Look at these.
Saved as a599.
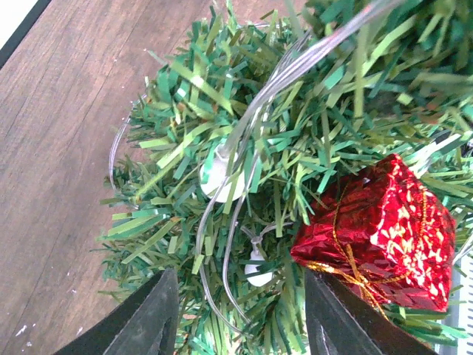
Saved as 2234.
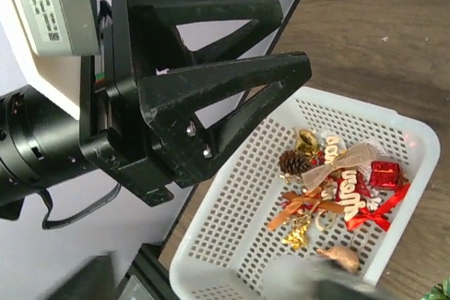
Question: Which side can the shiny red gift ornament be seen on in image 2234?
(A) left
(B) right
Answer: B

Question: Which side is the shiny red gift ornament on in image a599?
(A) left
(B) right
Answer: B

